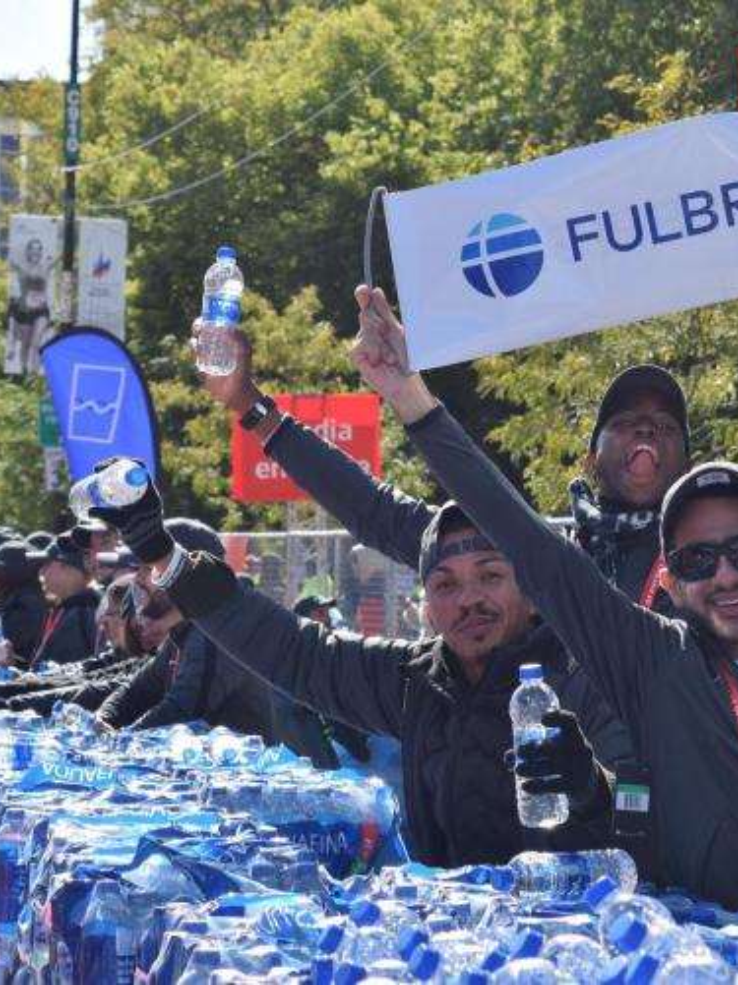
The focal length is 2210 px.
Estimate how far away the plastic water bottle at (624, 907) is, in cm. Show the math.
Endpoints: (602, 875), (642, 944)
True span: about 11.8 cm
Apparent span = sqrt((642 - 602)^2 + (944 - 875)^2) = 80 px
Distance = focal length * true span / apparent span = 2210 * 11.8 / 80 = 326.0 cm
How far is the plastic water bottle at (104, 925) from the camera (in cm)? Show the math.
Endpoints: (115, 880), (103, 984)
True span: about 20.4 cm
Apparent span = sqrt((115 - 103)^2 + (984 - 880)^2) = 105 px
Distance = focal length * true span / apparent span = 2210 * 20.4 / 105 = 429.4 cm
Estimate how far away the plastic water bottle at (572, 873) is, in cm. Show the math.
Endpoints: (511, 876), (637, 871)
True span: about 23.1 cm
Apparent span = sqrt((637 - 511)^2 + (876 - 871)^2) = 126 px
Distance = focal length * true span / apparent span = 2210 * 23.1 / 126 = 405.2 cm
